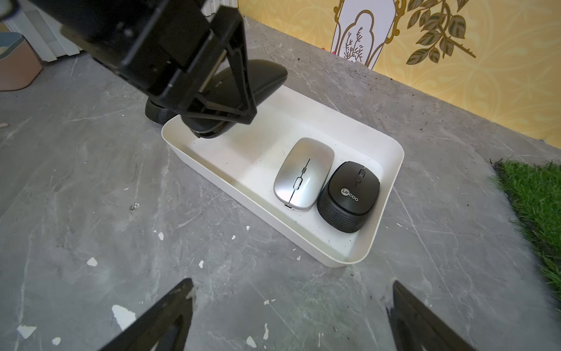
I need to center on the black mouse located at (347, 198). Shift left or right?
Right
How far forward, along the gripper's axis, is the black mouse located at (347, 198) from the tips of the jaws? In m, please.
Around 0.124 m
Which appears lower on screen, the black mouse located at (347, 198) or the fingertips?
The fingertips
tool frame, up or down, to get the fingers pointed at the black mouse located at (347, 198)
Down
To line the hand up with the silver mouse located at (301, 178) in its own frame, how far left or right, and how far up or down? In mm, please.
Right: 20 mm / down: 23 mm
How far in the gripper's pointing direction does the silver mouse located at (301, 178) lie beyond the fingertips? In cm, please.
Around 15.4 cm
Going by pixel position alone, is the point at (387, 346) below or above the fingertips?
Below
